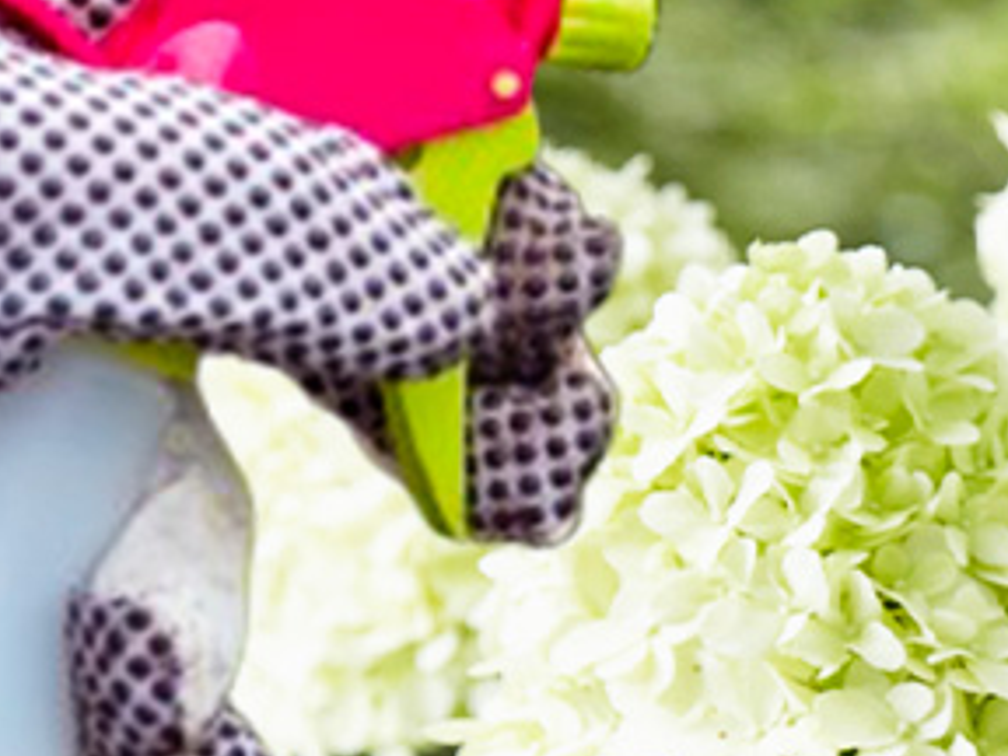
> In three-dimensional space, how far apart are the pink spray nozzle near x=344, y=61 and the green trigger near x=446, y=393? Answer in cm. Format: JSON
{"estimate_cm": 5.2}
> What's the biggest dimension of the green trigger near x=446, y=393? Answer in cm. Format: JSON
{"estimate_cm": 6.0}
